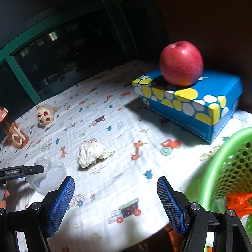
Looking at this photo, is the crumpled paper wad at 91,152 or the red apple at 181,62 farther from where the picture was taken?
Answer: crumpled paper wad
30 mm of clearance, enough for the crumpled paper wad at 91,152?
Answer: No
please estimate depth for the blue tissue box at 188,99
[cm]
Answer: 18.8
